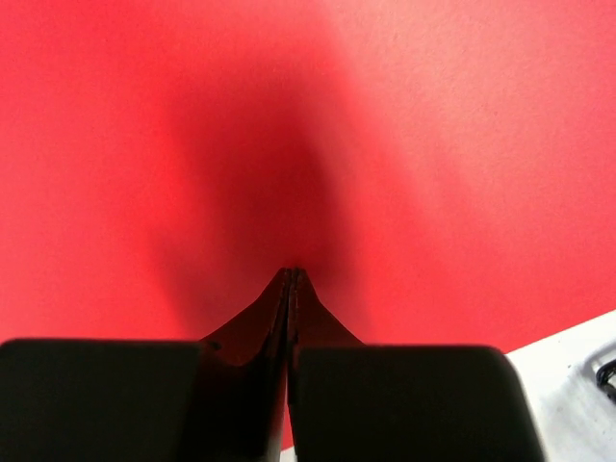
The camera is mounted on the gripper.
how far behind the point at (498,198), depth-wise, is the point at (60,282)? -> The point at (60,282) sits 24 mm further back.
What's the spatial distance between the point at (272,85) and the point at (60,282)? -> roughly 116 mm
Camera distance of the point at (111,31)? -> Somewhere near 115 mm.
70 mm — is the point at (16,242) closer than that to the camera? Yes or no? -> No.
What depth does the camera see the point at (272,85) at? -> Somewhere near 119 mm.
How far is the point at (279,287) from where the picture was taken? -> It's about 121 mm away.
